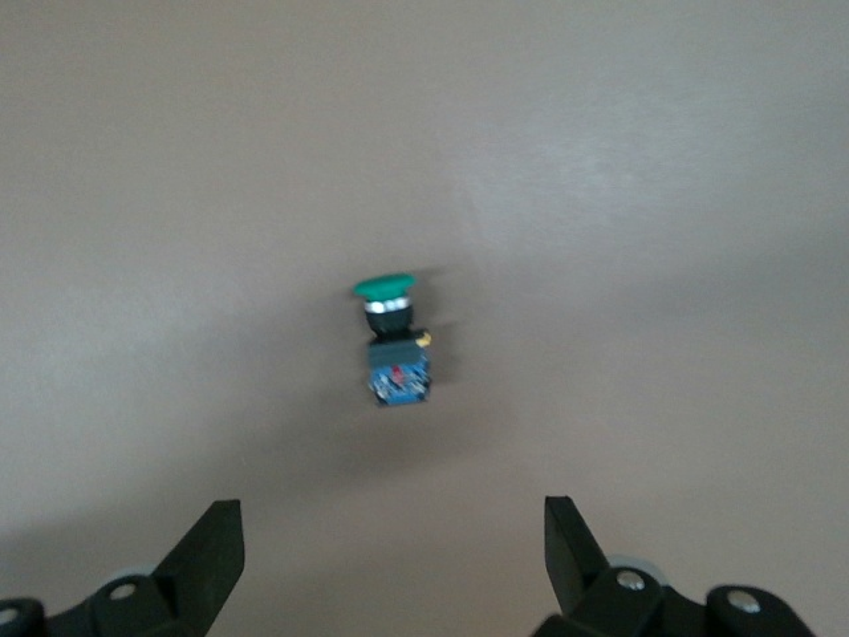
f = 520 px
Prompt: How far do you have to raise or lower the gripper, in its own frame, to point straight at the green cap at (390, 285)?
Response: 63 millimeters up

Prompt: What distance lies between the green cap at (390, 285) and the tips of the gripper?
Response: 164 millimeters

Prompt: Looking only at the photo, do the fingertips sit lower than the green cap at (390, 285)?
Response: yes

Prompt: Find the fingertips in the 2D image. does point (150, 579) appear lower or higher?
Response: lower

